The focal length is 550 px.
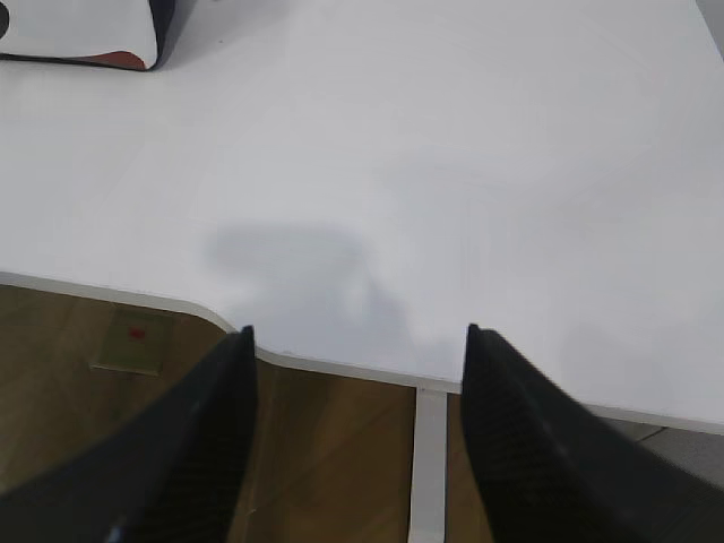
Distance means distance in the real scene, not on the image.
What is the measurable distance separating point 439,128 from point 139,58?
24.5 centimetres

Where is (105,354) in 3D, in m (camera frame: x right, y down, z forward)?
(-0.533, 0.213, 1.150)

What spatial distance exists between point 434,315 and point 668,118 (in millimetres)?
338

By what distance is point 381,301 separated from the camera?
0.373 meters

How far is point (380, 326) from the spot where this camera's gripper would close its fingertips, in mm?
244

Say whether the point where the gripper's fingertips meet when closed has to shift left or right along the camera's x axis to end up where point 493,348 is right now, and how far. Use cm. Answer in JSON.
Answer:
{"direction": "right", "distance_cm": 2.6}

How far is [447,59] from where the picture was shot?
1.721 feet

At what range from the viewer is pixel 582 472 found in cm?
6.9

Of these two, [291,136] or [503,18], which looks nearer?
[291,136]

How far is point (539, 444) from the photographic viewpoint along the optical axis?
0.256 ft

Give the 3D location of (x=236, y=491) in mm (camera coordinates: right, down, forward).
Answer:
(-24, 45, 104)

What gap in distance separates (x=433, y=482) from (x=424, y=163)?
2.854ft

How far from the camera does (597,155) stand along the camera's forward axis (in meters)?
0.489

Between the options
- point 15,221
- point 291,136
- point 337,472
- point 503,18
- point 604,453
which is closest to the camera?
point 604,453

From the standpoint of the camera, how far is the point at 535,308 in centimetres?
39.1

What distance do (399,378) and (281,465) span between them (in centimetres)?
85.3

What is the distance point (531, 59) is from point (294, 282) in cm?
34.5

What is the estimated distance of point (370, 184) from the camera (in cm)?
42.6

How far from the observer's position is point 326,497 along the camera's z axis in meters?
1.096

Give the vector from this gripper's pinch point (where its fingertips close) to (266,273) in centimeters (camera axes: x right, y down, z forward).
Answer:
(-6.4, -1.1, 24.8)

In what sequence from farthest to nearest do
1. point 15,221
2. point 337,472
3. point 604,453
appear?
point 337,472, point 15,221, point 604,453

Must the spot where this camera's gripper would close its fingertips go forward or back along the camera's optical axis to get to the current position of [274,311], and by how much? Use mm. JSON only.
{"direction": "forward", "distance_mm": 234}

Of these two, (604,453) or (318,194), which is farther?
(318,194)

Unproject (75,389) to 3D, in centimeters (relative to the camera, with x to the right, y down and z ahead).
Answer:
(-57.2, 27.4, 110.5)

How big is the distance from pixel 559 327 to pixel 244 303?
0.215 metres

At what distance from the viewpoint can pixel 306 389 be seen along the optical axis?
3.912 feet

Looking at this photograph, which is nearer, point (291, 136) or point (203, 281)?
point (203, 281)
